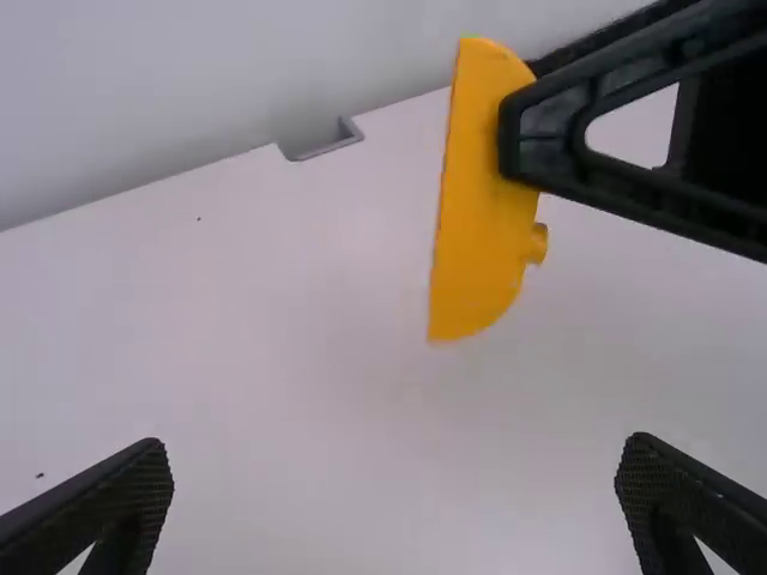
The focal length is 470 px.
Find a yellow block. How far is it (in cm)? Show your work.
Pixel: (491, 236)
Edge pixels: (442, 188), (537, 198)
Size in pixels = sqrt((537 - 442)^2 + (198 - 188)^2) = 96 px
Actual size: about 2.0 cm
Depth = focal length * actual size / size in pixels = 470 * 2.0 / 96 = 9.8 cm
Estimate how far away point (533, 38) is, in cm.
46.1
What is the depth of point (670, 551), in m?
0.080
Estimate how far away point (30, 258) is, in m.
0.304
